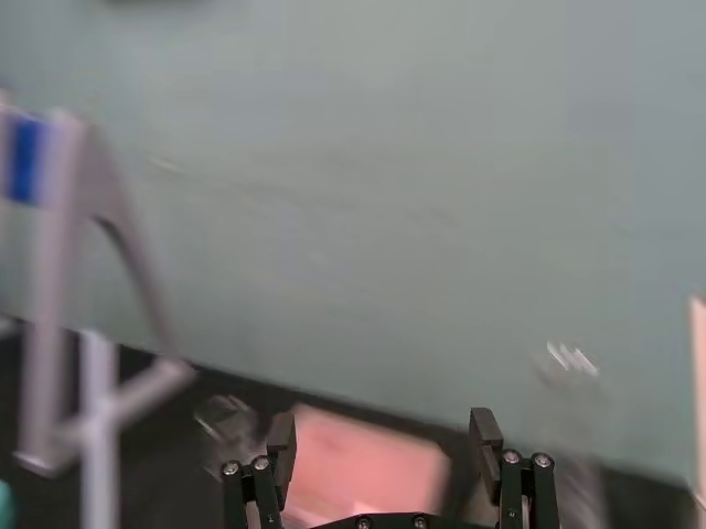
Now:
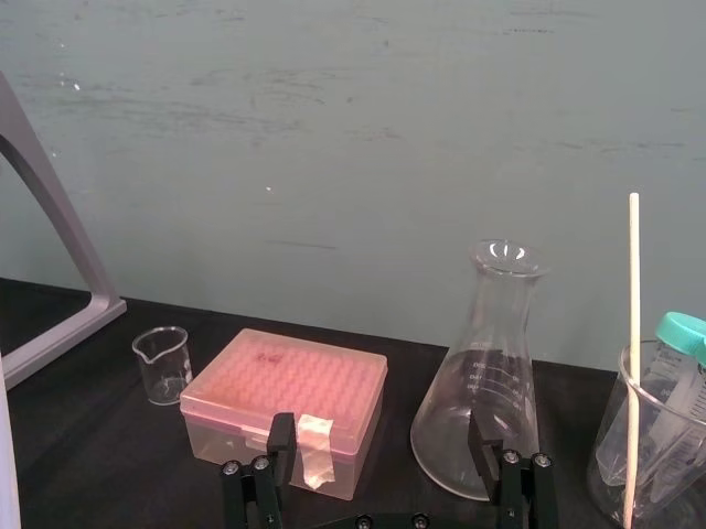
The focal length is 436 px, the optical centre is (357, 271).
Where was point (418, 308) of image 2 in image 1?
[471, 384]
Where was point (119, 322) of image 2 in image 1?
[186, 389]
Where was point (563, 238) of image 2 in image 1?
[625, 322]
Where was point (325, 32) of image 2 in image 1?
[389, 121]
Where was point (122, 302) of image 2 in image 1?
[192, 370]
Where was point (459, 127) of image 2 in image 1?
[516, 209]
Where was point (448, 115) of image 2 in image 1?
[505, 198]
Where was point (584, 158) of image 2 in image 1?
[646, 242]
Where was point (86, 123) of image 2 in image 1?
[168, 196]
